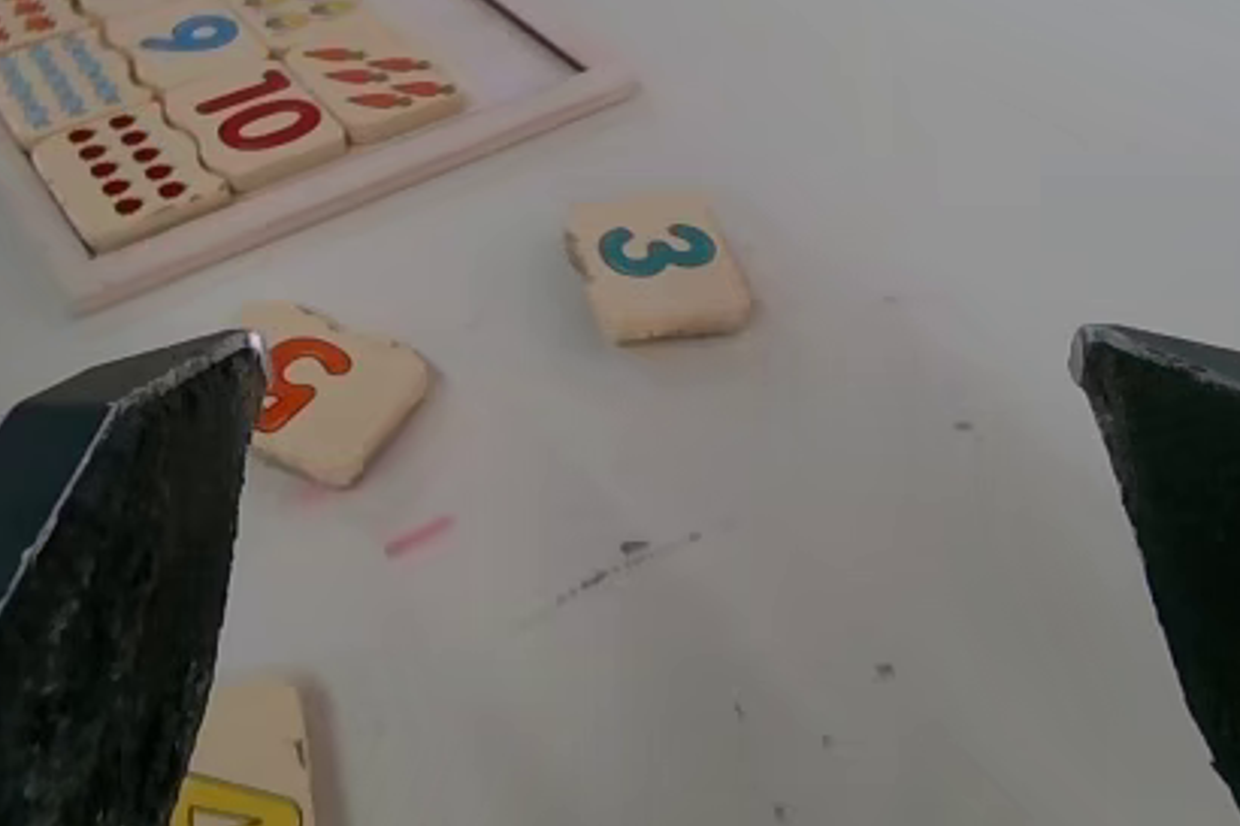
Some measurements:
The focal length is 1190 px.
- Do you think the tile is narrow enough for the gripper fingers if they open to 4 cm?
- yes
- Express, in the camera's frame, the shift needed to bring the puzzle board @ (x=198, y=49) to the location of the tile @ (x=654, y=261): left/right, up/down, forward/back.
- right 9.6 cm / down 4.8 cm / back 4.9 cm
